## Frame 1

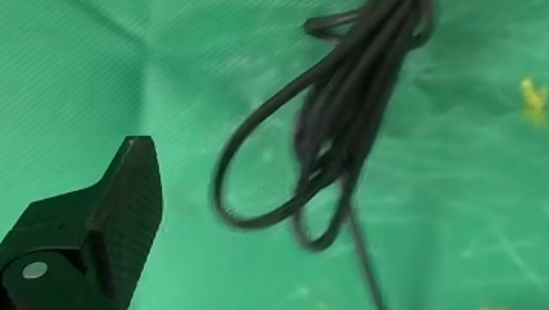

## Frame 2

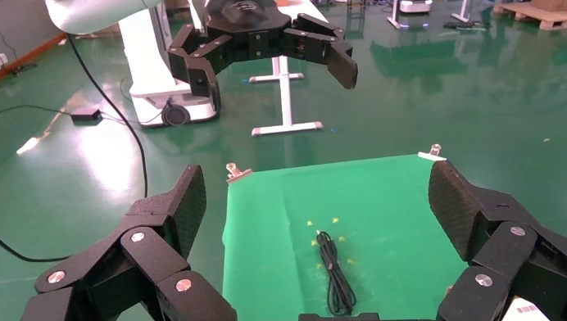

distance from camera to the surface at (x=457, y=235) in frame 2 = 4.9 inches.
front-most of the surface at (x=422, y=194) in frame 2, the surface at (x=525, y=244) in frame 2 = The surface at (x=525, y=244) in frame 2.
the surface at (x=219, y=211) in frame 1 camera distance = 9.8 inches.
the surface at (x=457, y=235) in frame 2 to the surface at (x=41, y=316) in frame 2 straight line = 4.8 inches.
